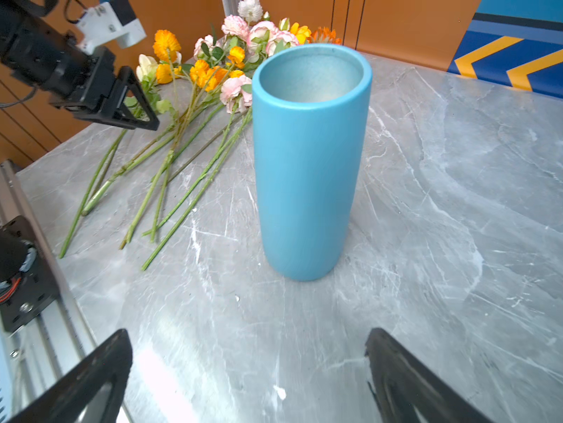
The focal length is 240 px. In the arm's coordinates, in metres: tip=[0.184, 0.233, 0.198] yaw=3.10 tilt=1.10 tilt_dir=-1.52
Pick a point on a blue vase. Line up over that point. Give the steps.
Blue vase: at (312, 81)
Spot straight below the gripper: (278, 368)
Offset right in the picture ≈ 0.049 m
Offset up in the picture ≈ 0.154 m
Picture right, in the arm's axes = (cos(yaw), sin(yaw)) = (cos(3.10), sin(3.10)) = (-0.999, 0.042)
Picture up, in the arm's axes = (-sin(yaw), cos(yaw)) = (-0.042, -0.999)
Move = offset right × picture right + offset up × picture up = 0.049 × (-0.999, 0.042) + 0.154 × (-0.042, -0.999) = (-0.055, -0.152) m
New position = tip + move = (0.184, 0.233) + (-0.055, -0.152) = (0.129, 0.081) m
Distance to move = √((-0.055)² + (-0.152)²) = 0.162 m
Lined up before moving (within 0.02 m)? 0.162 ≥ 0.02, so no
